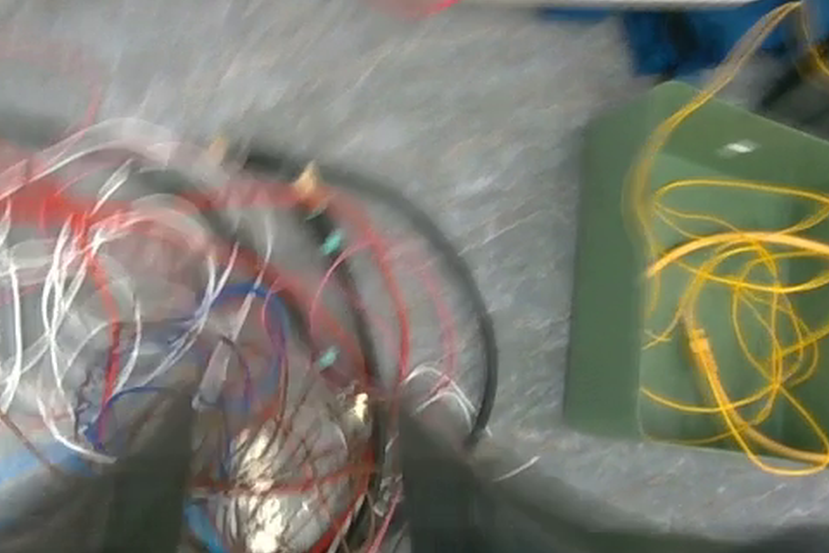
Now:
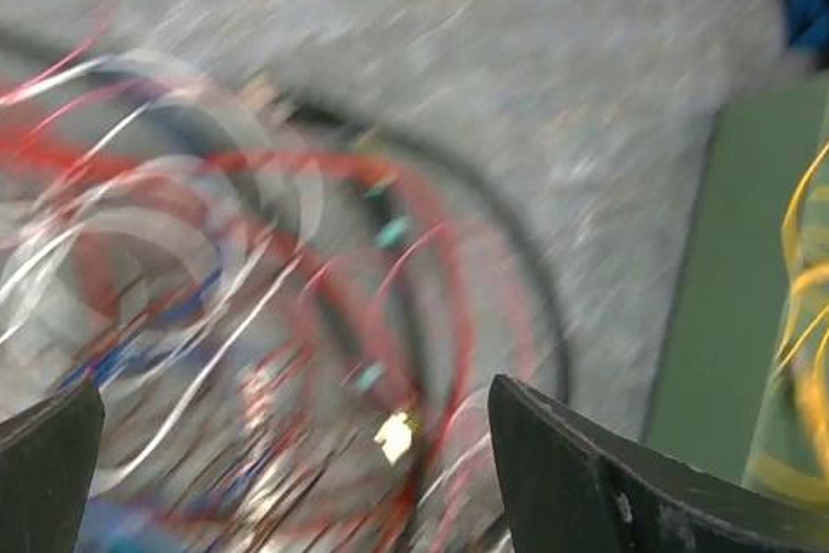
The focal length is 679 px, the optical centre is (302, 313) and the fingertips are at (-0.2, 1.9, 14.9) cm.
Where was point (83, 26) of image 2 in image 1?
[81, 117]
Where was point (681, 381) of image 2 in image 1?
[585, 340]
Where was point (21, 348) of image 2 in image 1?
[54, 356]
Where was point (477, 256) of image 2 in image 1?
[404, 259]
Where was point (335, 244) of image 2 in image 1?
[290, 258]
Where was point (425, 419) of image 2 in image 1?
[377, 393]
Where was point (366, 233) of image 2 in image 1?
[311, 247]
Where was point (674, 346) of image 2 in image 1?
[579, 317]
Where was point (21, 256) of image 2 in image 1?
[49, 285]
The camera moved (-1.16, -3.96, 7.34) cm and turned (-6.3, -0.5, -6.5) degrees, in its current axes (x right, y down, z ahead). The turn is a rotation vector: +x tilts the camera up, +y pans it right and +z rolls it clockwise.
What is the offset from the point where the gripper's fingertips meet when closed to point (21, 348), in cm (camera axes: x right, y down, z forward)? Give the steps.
Same point in image 1: (54, 356)
Lens distortion: small
With the camera's turn undone = (54, 356) rotated by (6.3, 0.5, 6.5) degrees = (61, 253)
Parallax in y = 253 - 348 = -95 px
Pixels from centre = 253 - 313 = -60 px
Depth = (focal length * move down - pixels from centre * move ahead) / parallax = (679 * (-3.96) - (-60) * 7.34) / (-95) = (-2688.84 - (-440.4)) / (-95) = -2248.44 / (-95) = 23.7 cm
Right of the camera = (x - centre x) * depth / focal length = (21 - 302) * 23.7 / 679 = -9.8 cm
Down from the camera = (y - centre y) * depth / focal length = (348 - 313) * 23.7 / 679 = 1.2 cm
Offset = (right, down, depth) - fingertips = (-9.8, 1.2, 23.7) - (-0.2, 1.9, 14.9) = (-9.6, -0.7, 8.8) cm
Between the fingers? no
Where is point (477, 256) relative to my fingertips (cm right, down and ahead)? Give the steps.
Same point in image 1: (404, 259)
Lens distortion: small
With the camera's turn undone = (404, 259) rotated by (6.3, 0.5, 6.5) degrees = (421, 195)
Parallax in y = 195 - 256 = -61 px
Pixels from centre = 195 - 313 = -118 px
Depth = (focal length * move down - pixels from centre * move ahead) / parallax = (679 * (-3.96) - (-118) * 7.34) / (-61) = (-2688.84 - (-866.12)) / (-61) = -1822.72 / (-61) = 29.9 cm
Right of the camera = (x - centre x) * depth / focal length = (477 - 302) * 29.9 / 679 = 7.7 cm
Down from the camera = (y - centre y) * depth / focal length = (256 - 313) * 29.9 / 679 = -2.5 cm
Offset = (right, down, depth) - fingertips = (7.7, -2.5, 29.9) - (-0.2, 1.9, 14.9) = (7.9, -4.4, 15.0) cm
Between the fingers? no
